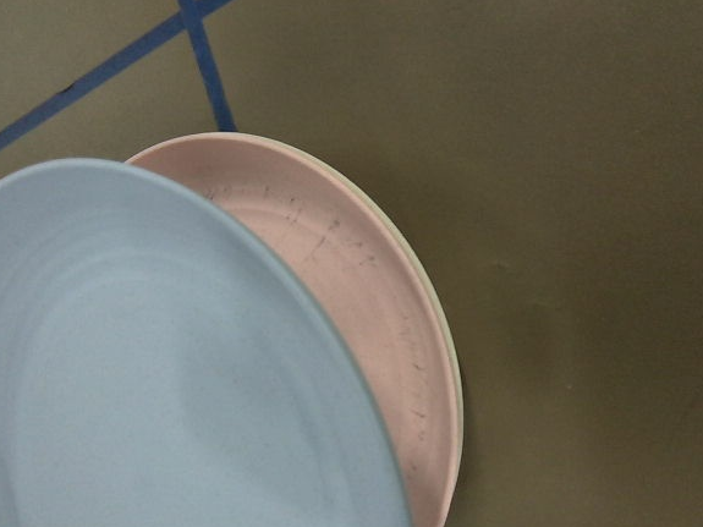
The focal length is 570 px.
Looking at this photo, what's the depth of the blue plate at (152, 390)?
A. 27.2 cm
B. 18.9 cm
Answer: B. 18.9 cm
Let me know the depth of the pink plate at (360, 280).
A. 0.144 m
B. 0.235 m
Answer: B. 0.235 m
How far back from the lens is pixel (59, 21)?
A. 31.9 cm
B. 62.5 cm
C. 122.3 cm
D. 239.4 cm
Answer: A. 31.9 cm
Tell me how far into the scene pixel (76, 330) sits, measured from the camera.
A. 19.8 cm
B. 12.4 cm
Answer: A. 19.8 cm
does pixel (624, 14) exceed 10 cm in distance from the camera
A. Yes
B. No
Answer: A. Yes
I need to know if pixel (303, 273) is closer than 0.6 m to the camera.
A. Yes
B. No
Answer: A. Yes
